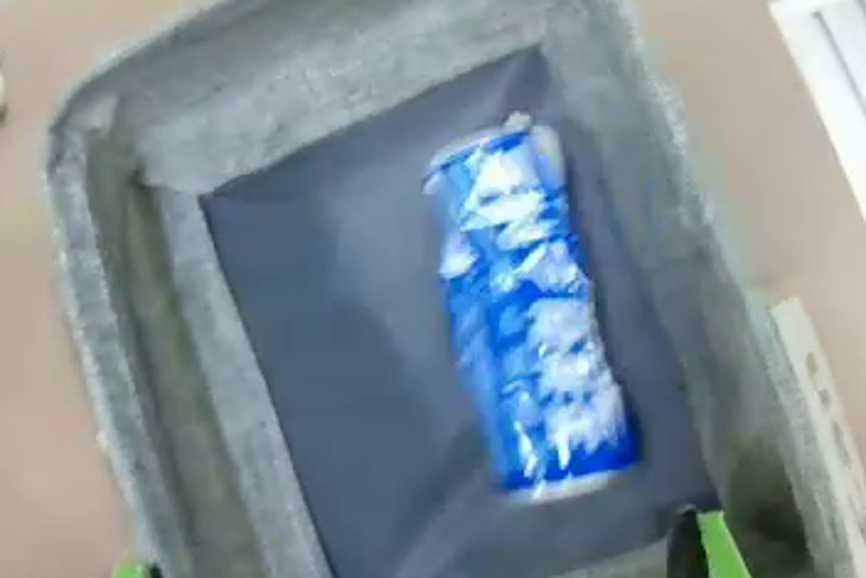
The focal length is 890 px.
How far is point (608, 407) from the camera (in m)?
0.29
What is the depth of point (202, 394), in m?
0.38
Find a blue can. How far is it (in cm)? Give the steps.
Location: (559, 434)
Endpoints: (477, 139), (572, 493)
Size in the image = √((572 - 477)² + (493 - 139)²) = 367 px
Real size ≈ 13.1 cm
Depth = focal length × real size / size in the image = 890 × 13.1 / 367 = 31.8 cm
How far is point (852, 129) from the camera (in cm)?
44.3
